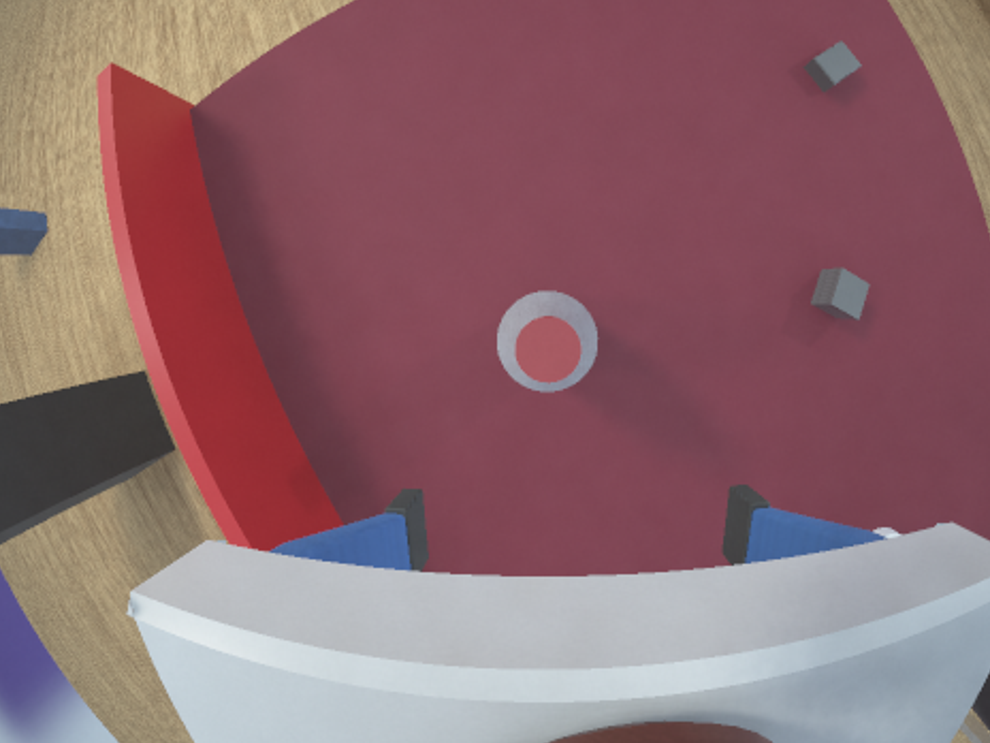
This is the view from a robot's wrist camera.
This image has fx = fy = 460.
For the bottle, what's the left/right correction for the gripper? 9 mm to the left
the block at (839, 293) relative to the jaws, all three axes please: 233 mm to the right, then 92 mm up, then 205 mm forward
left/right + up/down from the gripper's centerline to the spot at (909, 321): 355 mm to the right, then 75 mm up
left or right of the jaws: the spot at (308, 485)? left
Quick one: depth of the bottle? about 208 mm
